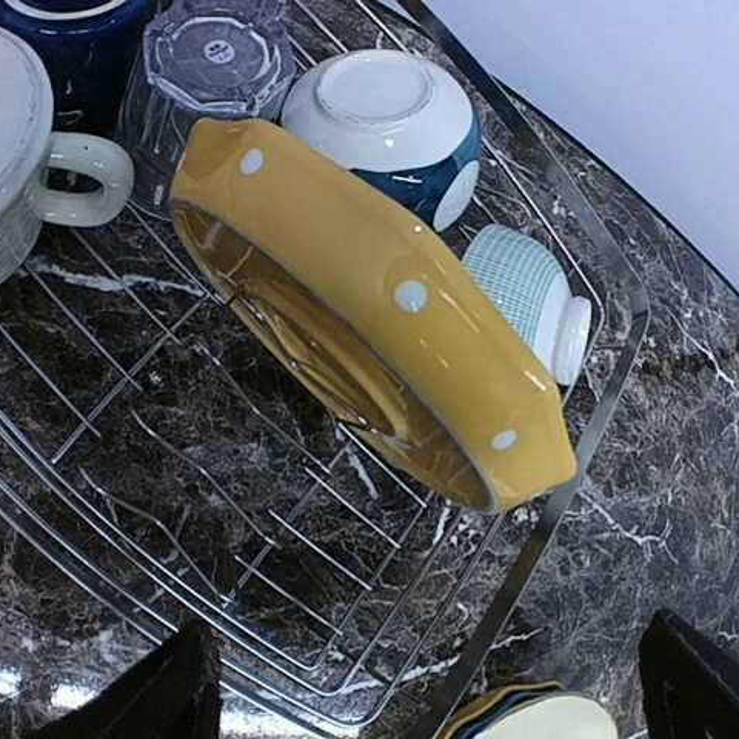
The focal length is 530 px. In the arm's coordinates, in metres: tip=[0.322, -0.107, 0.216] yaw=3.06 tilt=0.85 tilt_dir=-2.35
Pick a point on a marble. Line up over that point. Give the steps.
Marble: pixel (194, 485)
Going straight down, the gripper lands at: (204, 537)
Offset right in the picture ≈ -0.005 m
Offset up in the picture ≈ 0.028 m
Picture right, in the arm's axes = (cos(yaw), sin(yaw)) = (cos(3.06), sin(3.06)) = (-0.997, 0.082)
Picture up, in the arm's axes = (-sin(yaw), cos(yaw)) = (-0.082, -0.997)
Move = offset right * picture right + offset up * picture up = -0.005 * (-0.997, 0.082) + 0.028 * (-0.082, -0.997) = (0.003, -0.028) m
Target = tip + move = (0.322, -0.107) + (0.003, -0.028) = (0.325, -0.135) m
Length of the move = sqrt(0.003^2 + (-0.028)^2) = 0.028 m
Lined up already (within 0.02 m)? 0.028 >= 0.02, so no
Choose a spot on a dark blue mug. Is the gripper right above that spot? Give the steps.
Dark blue mug: pixel (85, 39)
Going straight down, the gripper lands at: (204, 537)
Offset right in the picture ≈ -0.096 m
Offset up in the picture ≈ 0.200 m
Picture right, in the arm's axes = (cos(yaw), sin(yaw)) = (cos(3.06), sin(3.06)) = (-0.997, 0.082)
Picture up, in the arm's axes = (-sin(yaw), cos(yaw)) = (-0.082, -0.997)
Move = offset right * picture right + offset up * picture up = -0.096 * (-0.997, 0.082) + 0.200 * (-0.082, -0.997) = (0.079, -0.207) m
Target = tip + move = (0.322, -0.107) + (0.079, -0.207) = (0.401, -0.314) m
Length of the move = sqrt(0.079^2 + (-0.207)^2) = 0.222 m
Lined up (within 0.02 m)? 0.222 >= 0.02, so no
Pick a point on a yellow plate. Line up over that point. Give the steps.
Yellow plate: pixel (342, 280)
Going straight down, the gripper lands at: (204, 537)
Offset right in the picture ≈ -0.007 m (measured in the arm's xy plane; from this camera angle, the point appears right of the landing spot)
Offset up in the picture ≈ 0.079 m
Picture right, in the arm's axes = (cos(yaw), sin(yaw)) = (cos(3.06), sin(3.06)) = (-0.997, 0.082)
Picture up, in the arm's axes = (-sin(yaw), cos(yaw)) = (-0.082, -0.997)
Move = offset right * picture right + offset up * picture up = -0.007 * (-0.997, 0.082) + 0.079 * (-0.082, -0.997) = (0.001, -0.079) m
Target = tip + move = (0.322, -0.107) + (0.001, -0.079) = (0.323, -0.186) m
Length of the move = sqrt(0.001^2 + (-0.079)^2) = 0.079 m
Lined up already (within 0.02 m)? 0.079 >= 0.02, so no
